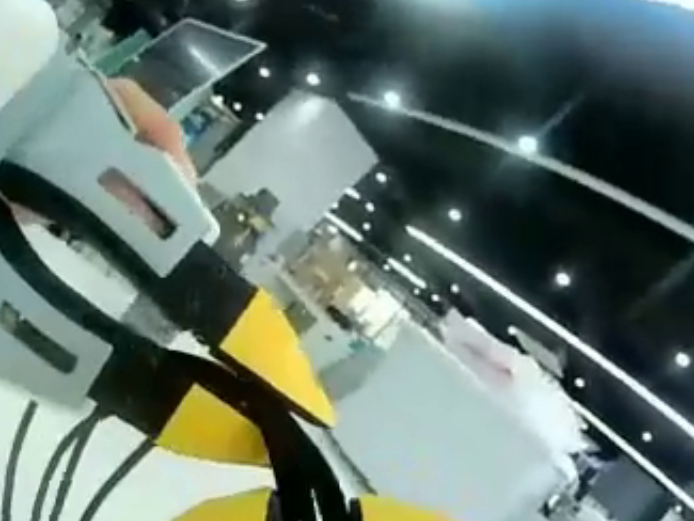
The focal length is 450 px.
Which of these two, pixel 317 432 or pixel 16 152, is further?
pixel 317 432

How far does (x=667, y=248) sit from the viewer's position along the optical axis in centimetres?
282.3

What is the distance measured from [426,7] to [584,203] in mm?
2030

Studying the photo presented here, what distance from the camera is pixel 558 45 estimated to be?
2.397 meters

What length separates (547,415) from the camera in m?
0.676

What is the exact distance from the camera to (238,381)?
120mm

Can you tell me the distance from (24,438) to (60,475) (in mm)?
34

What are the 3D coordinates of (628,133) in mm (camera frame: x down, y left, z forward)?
(-831, -1819, 2422)

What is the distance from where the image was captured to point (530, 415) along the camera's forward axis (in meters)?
0.661

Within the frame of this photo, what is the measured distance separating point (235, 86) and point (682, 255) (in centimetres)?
521.5

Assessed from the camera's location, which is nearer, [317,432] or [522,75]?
[317,432]

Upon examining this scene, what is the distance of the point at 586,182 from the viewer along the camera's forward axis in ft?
9.408

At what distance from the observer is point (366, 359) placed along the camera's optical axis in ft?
6.872

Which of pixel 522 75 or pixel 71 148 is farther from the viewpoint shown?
pixel 522 75

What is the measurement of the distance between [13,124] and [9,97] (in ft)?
0.042

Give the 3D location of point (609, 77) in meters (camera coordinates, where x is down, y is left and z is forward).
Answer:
(-1.114, -1.593, 2.240)

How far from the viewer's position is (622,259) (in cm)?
338.4

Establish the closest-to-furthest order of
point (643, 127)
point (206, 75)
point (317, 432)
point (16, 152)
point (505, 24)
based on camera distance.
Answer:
point (16, 152), point (206, 75), point (317, 432), point (643, 127), point (505, 24)

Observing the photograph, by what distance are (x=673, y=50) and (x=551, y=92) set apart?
1.108 meters

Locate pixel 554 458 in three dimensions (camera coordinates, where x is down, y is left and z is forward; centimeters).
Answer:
(29.5, -31.7, 58.6)

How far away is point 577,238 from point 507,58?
1799 millimetres

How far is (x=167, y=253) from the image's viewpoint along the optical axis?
0.114 metres

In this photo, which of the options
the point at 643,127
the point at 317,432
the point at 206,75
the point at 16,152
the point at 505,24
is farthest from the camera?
the point at 505,24
